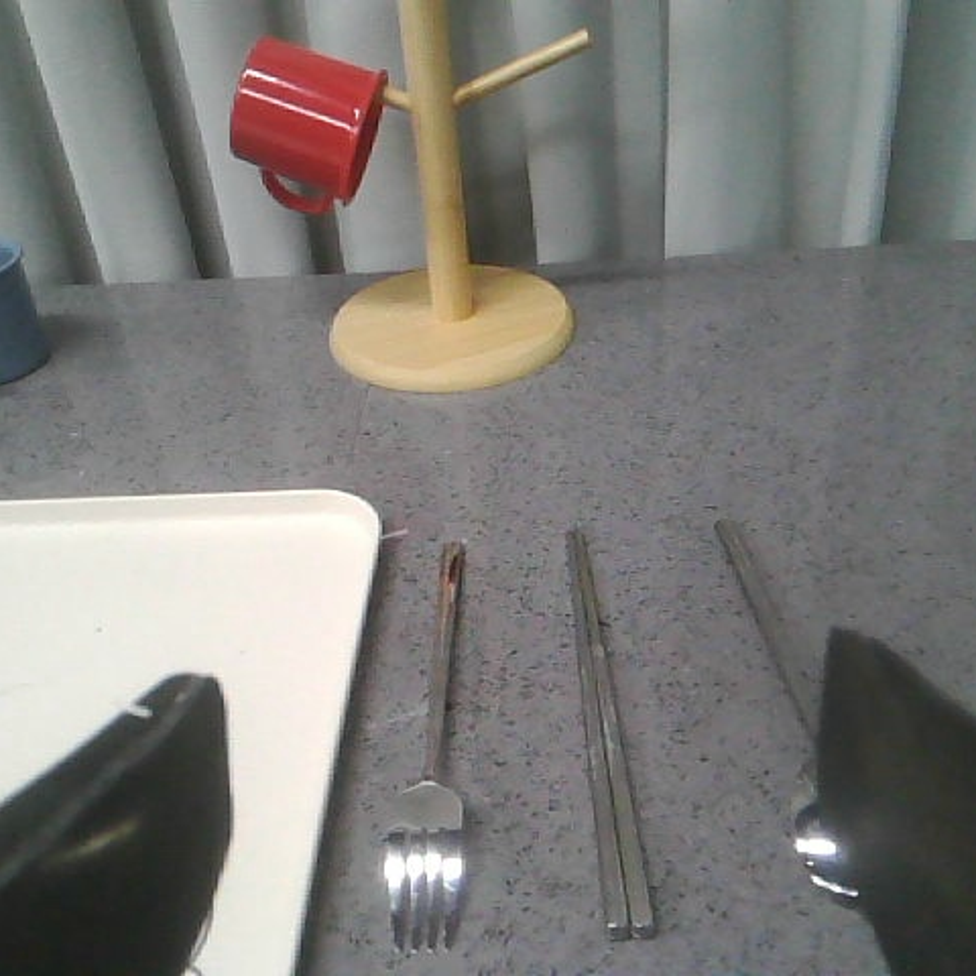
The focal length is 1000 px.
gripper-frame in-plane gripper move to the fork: 0.032 m left, 0.157 m down.
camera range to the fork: 0.324 m.
